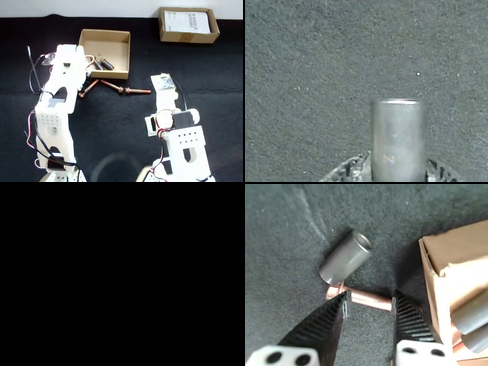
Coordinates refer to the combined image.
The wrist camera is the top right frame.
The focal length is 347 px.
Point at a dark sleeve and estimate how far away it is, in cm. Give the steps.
Position in the image: (396, 150)
Opposite edges: (371, 156), (426, 156)
Size in the image = 426 - 371 = 55 px
Actual size ≈ 1.8 cm
Distance = focal length * actual size / size in the image = 347 * 1.8 / 55 = 11.4 cm
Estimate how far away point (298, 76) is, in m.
0.20
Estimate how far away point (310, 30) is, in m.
0.19
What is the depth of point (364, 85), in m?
0.20
